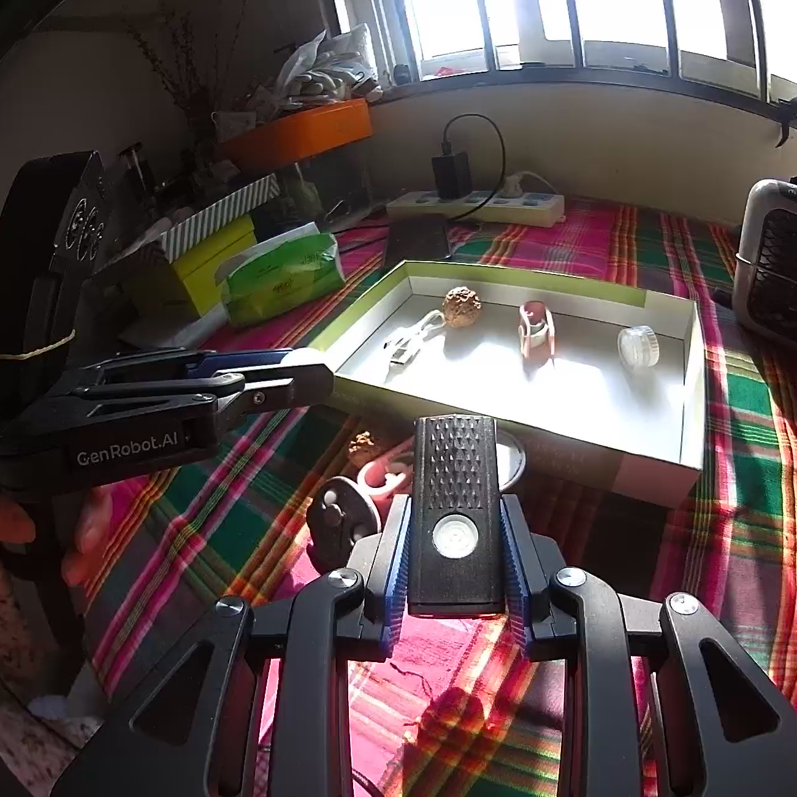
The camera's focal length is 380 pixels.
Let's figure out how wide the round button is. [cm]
1.3 cm
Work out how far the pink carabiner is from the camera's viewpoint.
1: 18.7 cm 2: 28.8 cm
1
